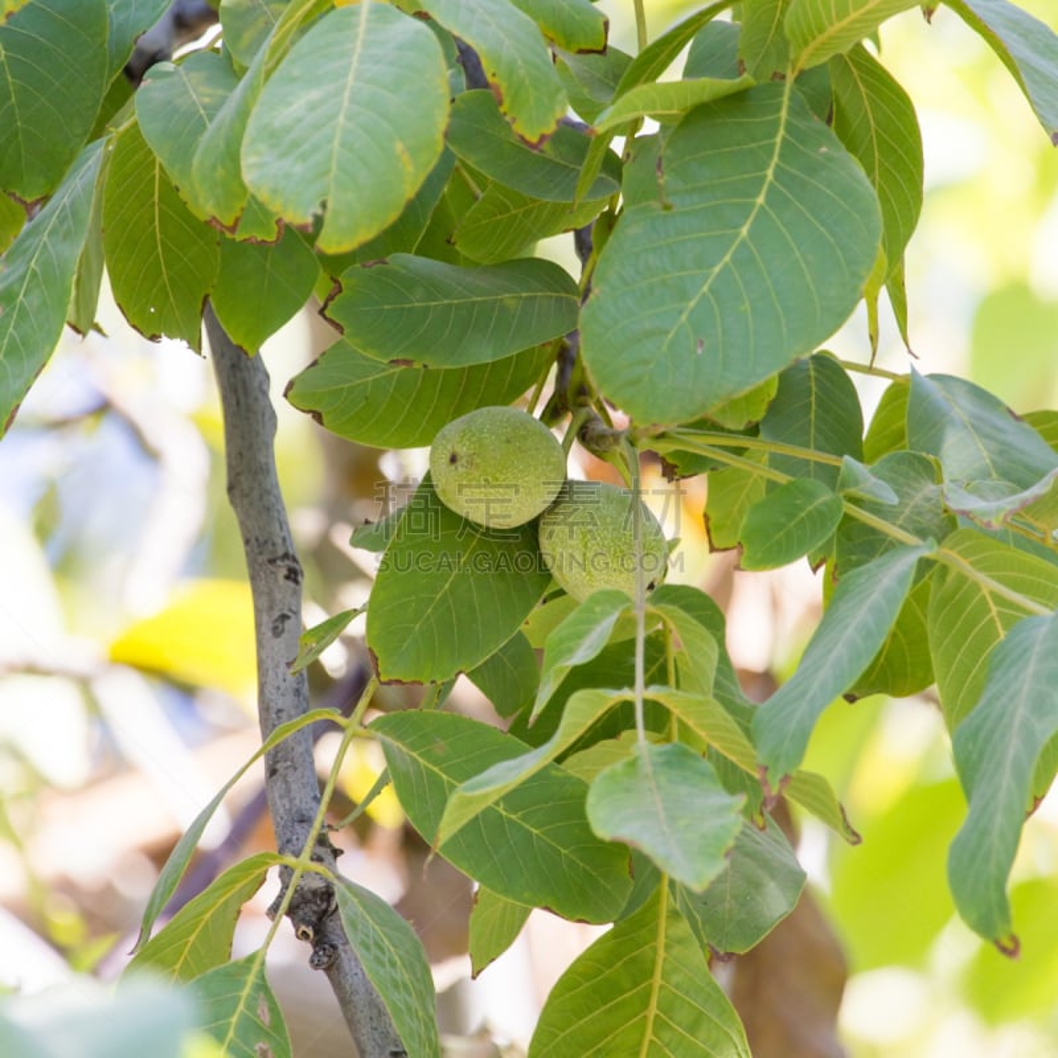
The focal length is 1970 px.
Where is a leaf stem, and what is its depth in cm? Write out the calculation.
Pixel: (640, 590)
Edges: (627, 439), (643, 743)
Size in pixels = √((643 − 627)² + (743 − 439)²) = 304 px
Real size ≈ 9.2 cm
Depth = focal length × real size / size in pixels = 1970 × 9.2 / 304 = 59.6 cm
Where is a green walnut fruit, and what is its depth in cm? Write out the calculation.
Pixel: (496, 466)
Edges: (430, 458), (565, 475)
Size in pixels = √((565 − 430)² + (475 − 458)²) = 136 px
Real size ≈ 4.4 cm
Depth = focal length × real size / size in pixels = 1970 × 4.4 / 136 = 63.7 cm
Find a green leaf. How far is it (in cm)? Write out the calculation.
Pixel: (726, 257)
Edges: (623, 407), (824, 127)
Size in pixels = √((824 − 623)² + (407 − 127)²) = 345 px
Real size ≈ 9.6 cm
Depth = focal length × real size / size in pixels = 1970 × 9.6 / 345 = 54.8 cm
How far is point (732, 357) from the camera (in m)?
0.54
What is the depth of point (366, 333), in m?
0.62
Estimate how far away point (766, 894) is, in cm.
64.1
